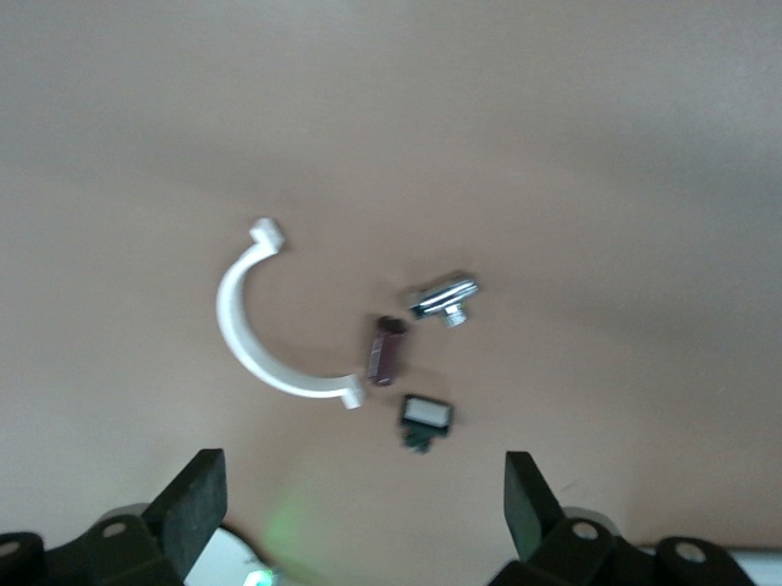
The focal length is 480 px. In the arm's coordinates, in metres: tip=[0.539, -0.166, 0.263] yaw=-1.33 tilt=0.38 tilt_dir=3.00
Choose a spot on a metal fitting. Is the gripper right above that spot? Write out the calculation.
Metal fitting: at (444, 298)
Spot straight below the gripper: (427, 240)
Offset right in the image ~ 0.016 m
Offset up in the image ~ -0.045 m
Image right, in the arm's axes = (cos(yaw), sin(yaw)) = (cos(-1.33), sin(-1.33)) = (0.238, -0.971)
Image up, in the arm's axes = (-sin(yaw), cos(yaw)) = (0.971, 0.238)
Move = offset right * image right + offset up * image up = 0.016 * (0.238, -0.971) + (-0.045) * (0.971, 0.238) = (-0.040, -0.026) m
Target = tip + move = (0.539, -0.166) + (-0.040, -0.026) = (0.499, -0.192) m
Distance to move = sqrt((-0.040)**2 + (-0.026)**2) = 0.048 m
Lined up (within 0.02 m)? 0.048 >= 0.02, so no
